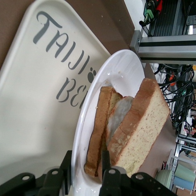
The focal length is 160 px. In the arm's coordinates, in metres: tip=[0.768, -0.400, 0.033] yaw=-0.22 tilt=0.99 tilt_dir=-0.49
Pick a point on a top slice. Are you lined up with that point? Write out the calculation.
Top slice: pixel (145, 119)
Spot straight below the gripper: (64, 148)
Error right in the image ≈ 0.069 m
Error up in the image ≈ 0.028 m
Image right, in the arm's axes = (cos(yaw), sin(yaw)) = (cos(-0.22), sin(-0.22)) = (0.976, -0.218)
Image up, in the arm's axes = (-sin(yaw), cos(yaw)) = (0.218, 0.976)
Move = error right × image right + error up × image up = 0.069 × (0.976, -0.218) + 0.028 × (0.218, 0.976) = (0.073, 0.012) m
Target = tip + move = (0.768, -0.400) + (0.073, 0.012) = (0.841, -0.388) m
Distance to move = √(0.073² + 0.012²) = 0.074 m
Lined up (within 0.02 m)? 0.074 ≥ 0.02, so no
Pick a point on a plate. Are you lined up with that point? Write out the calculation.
Plate: pixel (125, 65)
Spot straight below the gripper: (64, 148)
Error right in the image ≈ 0.097 m
Error up in the image ≈ 0.086 m
Image right, in the arm's axes = (cos(yaw), sin(yaw)) = (cos(-0.22), sin(-0.22)) = (0.976, -0.218)
Image up, in the arm's axes = (-sin(yaw), cos(yaw)) = (0.218, 0.976)
Move = error right × image right + error up × image up = 0.097 × (0.976, -0.218) + 0.086 × (0.218, 0.976) = (0.113, 0.063) m
Target = tip + move = (0.768, -0.400) + (0.113, 0.063) = (0.881, -0.337) m
Distance to move = √(0.113² + 0.063²) = 0.129 m
Lined up (within 0.02 m)? 0.129 ≥ 0.02, so no
